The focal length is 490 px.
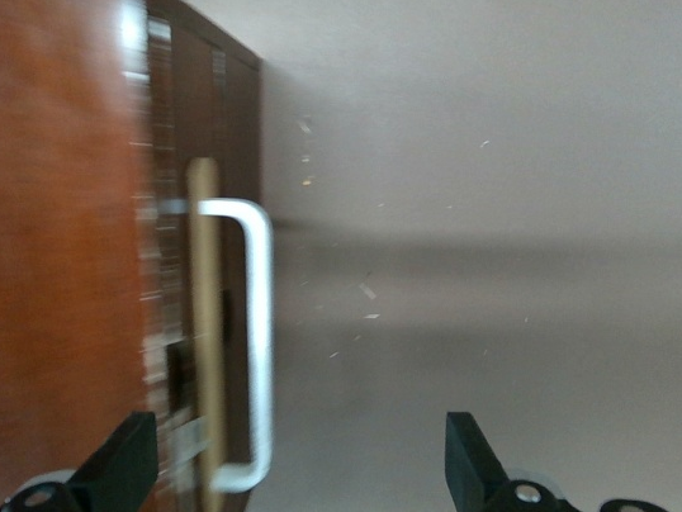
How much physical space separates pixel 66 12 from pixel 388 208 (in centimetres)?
26.7

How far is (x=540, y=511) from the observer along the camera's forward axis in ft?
0.331

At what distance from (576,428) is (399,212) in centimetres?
24.9

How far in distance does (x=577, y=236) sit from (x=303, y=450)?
303mm

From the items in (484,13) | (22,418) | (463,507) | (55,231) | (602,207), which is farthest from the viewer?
(602,207)

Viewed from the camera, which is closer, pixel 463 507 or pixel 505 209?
pixel 463 507

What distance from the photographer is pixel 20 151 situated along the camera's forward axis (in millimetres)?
188

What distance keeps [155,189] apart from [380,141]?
22.7 centimetres

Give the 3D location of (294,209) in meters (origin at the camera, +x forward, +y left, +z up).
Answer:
(0.401, 0.038, 0.038)

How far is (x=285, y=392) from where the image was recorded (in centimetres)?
44.1

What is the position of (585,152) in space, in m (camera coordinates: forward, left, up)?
(0.379, -0.189, 0.080)

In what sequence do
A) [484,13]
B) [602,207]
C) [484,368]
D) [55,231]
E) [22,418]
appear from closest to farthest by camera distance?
[55,231]
[22,418]
[484,13]
[602,207]
[484,368]

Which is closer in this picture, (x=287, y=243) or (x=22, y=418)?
(x=22, y=418)

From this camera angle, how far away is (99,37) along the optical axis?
6.97 inches

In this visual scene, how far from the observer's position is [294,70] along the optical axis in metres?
0.375

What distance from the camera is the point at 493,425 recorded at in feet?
1.441

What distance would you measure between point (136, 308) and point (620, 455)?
1.438ft

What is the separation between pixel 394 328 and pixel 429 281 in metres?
0.050

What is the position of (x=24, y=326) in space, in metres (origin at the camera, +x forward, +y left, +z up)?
(0.206, 0.135, -0.030)

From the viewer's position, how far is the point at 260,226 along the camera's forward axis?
0.256m

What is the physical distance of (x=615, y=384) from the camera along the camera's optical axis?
424 mm

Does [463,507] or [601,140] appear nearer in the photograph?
[463,507]

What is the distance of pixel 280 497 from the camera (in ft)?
1.537
